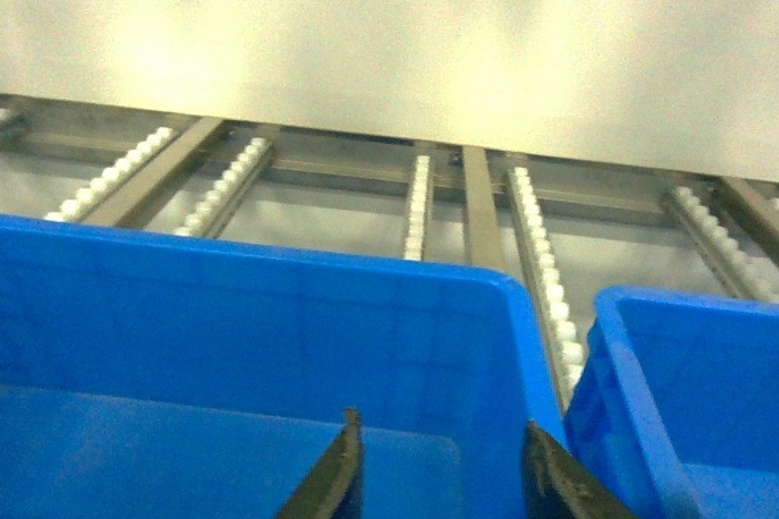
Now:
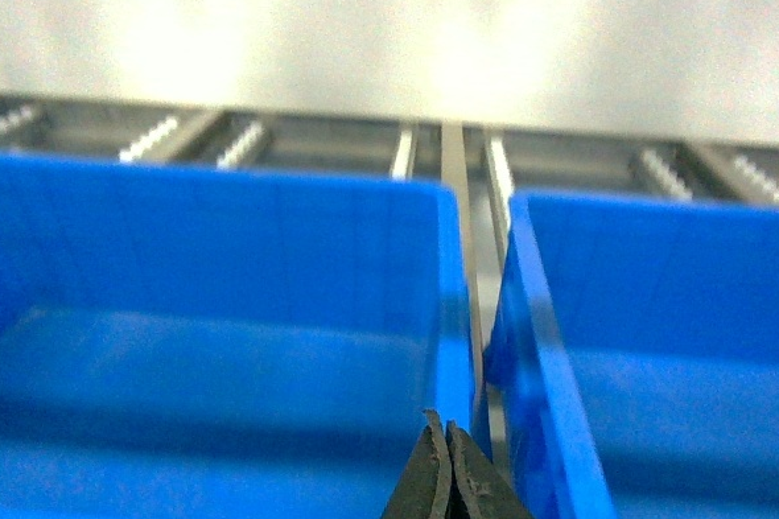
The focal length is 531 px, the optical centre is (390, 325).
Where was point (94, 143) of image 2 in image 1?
[75, 150]
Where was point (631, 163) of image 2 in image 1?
[664, 196]
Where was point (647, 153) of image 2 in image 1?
[683, 189]
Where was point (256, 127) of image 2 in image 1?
[258, 142]
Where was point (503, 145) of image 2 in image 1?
[528, 172]
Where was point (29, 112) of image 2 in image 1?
[3, 113]
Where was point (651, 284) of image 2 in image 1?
[749, 395]
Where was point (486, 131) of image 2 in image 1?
[509, 154]
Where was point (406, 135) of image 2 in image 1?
[422, 155]
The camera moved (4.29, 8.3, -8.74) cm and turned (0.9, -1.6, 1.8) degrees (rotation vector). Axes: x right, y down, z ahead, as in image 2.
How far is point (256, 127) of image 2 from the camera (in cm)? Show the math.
Same point in image 1: (258, 142)
Lens distortion: small
With the camera's turn undone = (258, 142) rotated by (-0.9, 1.6, -1.8) degrees = (269, 156)
Disparity in y = 156 − 127 = 29 px
Pixels from centre = 156 − 325 = -169 px
Depth = (focal length × move down − pixels from centre × move ahead) / disparity = (531 × 8.3 − (-169) × (-8.74)) / 29 = (4407.3 − 1477.06) / 29 = 2930.24 / 29 = 101.0 cm
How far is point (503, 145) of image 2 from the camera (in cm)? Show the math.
Same point in image 1: (528, 172)
Lens distortion: small
With the camera's turn undone = (528, 172) rotated by (-0.9, 1.6, -1.8) degrees = (539, 175)
Disparity in x = 539 − 503 = 36 px
Pixels from centre = 539 − 390 = 149 px
Depth = (focal length × move right − pixels from centre × move ahead) / disparity = (531 × 4.29 − 149 × (-8.74)) / 36 = (2277.99 − (-1302.26)) / 36 = 3580.25 / 36 = 99.5 cm
